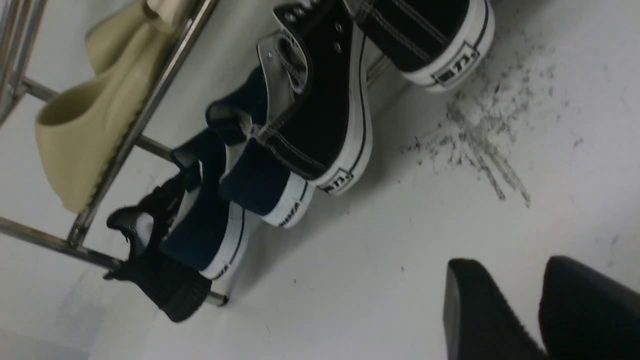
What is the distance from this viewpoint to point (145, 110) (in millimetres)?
468

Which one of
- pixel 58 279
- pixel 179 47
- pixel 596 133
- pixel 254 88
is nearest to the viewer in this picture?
pixel 596 133

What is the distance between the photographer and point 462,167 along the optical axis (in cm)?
37.0

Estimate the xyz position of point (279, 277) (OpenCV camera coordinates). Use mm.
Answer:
(-62, 110, 560)

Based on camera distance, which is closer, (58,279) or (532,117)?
(532,117)

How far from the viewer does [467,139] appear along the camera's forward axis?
37.9 centimetres

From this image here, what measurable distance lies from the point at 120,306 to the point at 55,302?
0.50 meters

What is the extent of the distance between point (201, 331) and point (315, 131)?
47.7 cm

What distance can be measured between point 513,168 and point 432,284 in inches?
4.08

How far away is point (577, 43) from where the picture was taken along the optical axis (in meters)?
0.33

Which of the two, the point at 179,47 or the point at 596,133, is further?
the point at 179,47

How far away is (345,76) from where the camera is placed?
0.37m

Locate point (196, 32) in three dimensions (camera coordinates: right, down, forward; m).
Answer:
(-0.116, -0.137, 0.400)

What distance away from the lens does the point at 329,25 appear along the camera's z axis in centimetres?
37.3

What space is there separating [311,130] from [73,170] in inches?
12.93

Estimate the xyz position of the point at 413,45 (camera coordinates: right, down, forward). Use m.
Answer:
(0.056, -0.096, 0.305)

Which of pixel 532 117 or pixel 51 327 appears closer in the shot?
pixel 532 117

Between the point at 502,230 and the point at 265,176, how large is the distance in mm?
195

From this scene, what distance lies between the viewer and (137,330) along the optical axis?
105.3 centimetres

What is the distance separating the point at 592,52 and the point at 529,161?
8.5 cm

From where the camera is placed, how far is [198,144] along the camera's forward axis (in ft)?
1.84

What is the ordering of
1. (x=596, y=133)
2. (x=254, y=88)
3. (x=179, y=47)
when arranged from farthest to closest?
1. (x=254, y=88)
2. (x=179, y=47)
3. (x=596, y=133)

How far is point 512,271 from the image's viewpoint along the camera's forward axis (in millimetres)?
290
